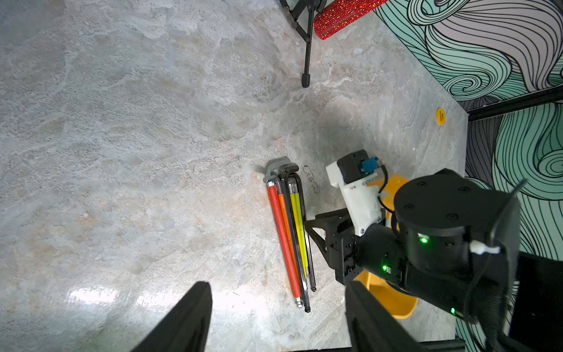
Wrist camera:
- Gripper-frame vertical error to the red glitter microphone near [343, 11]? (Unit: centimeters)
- Shift 16.4cm up.
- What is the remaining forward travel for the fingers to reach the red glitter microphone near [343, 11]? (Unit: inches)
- Something like 12.1in.
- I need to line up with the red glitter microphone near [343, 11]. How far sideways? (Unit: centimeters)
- My estimate is 9.8cm to the right.
